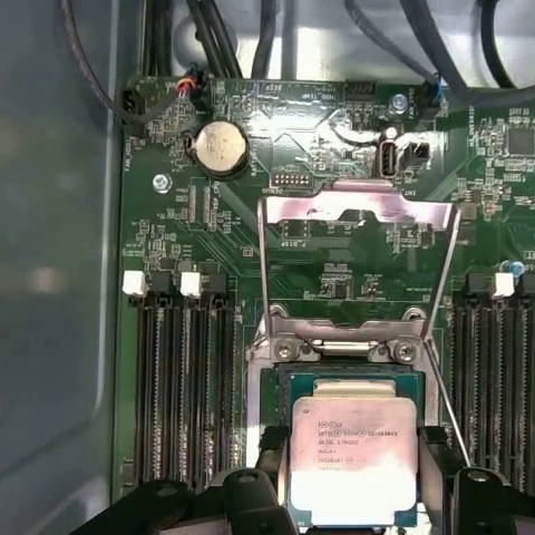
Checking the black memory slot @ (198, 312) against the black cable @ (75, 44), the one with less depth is the black cable.
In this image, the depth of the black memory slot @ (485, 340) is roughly 17.5 centimetres.
